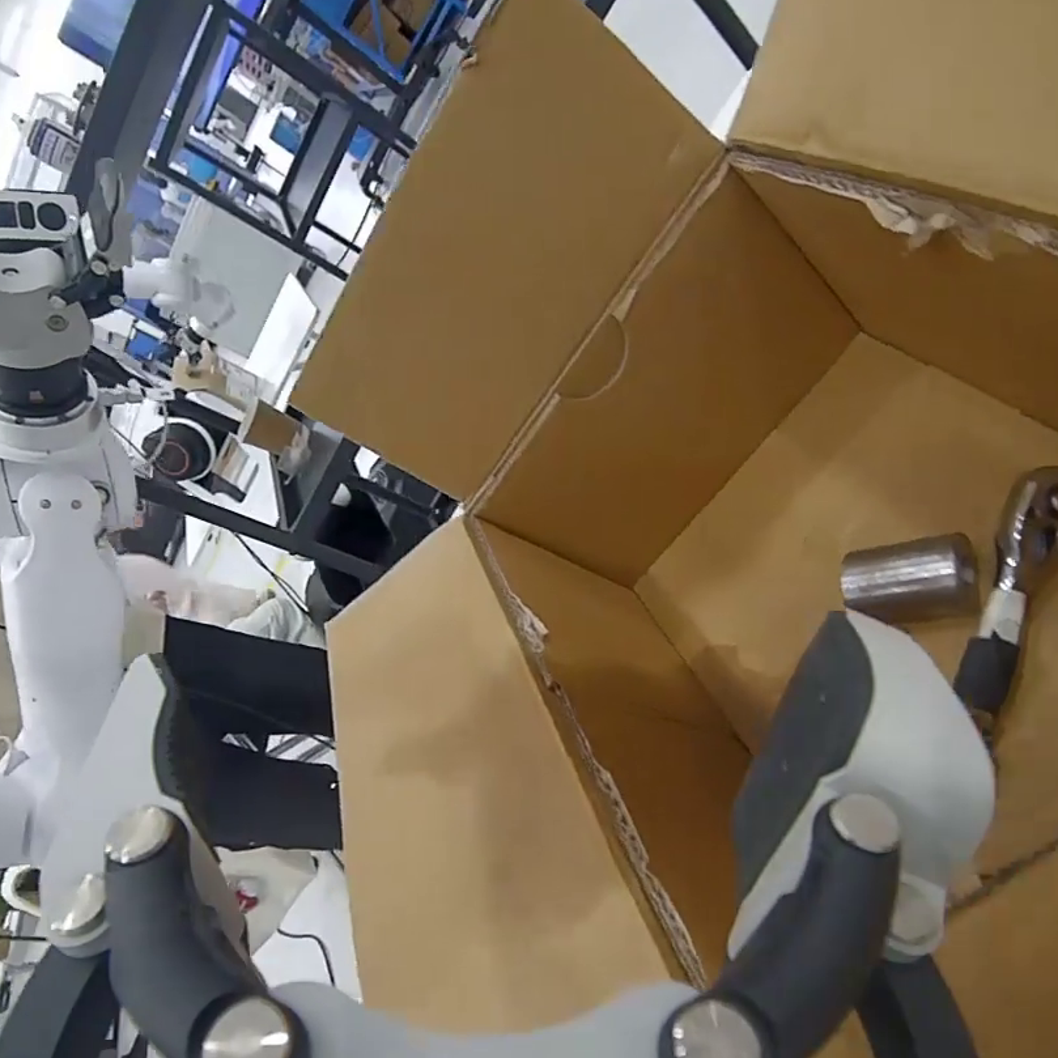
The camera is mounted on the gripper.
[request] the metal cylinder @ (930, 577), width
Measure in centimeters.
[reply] Around 3.8cm.
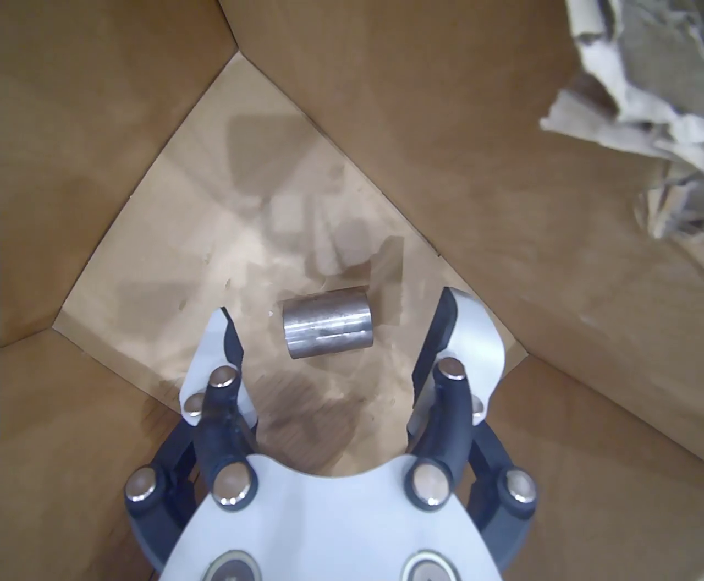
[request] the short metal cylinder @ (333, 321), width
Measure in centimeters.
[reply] Around 5.2cm.
